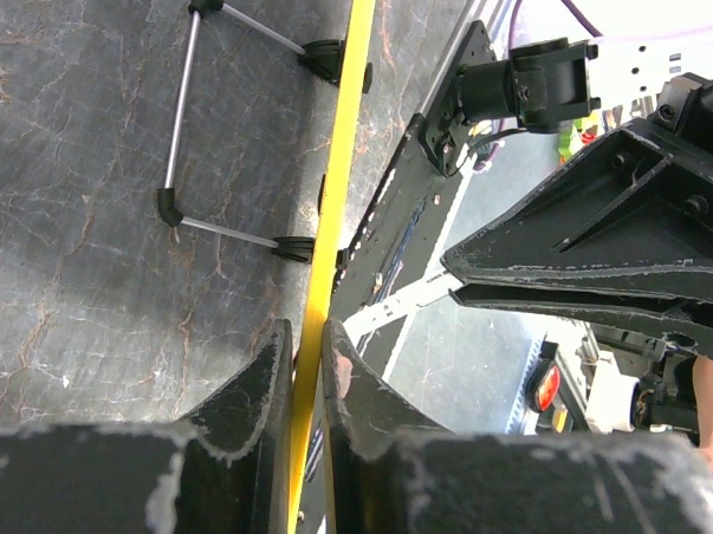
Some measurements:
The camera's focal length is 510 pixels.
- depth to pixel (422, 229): 563 mm
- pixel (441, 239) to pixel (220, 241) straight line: 310 mm
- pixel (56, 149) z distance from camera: 265 mm
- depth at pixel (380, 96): 493 mm
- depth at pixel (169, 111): 318 mm
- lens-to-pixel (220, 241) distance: 357 mm
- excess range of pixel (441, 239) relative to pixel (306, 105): 184 mm
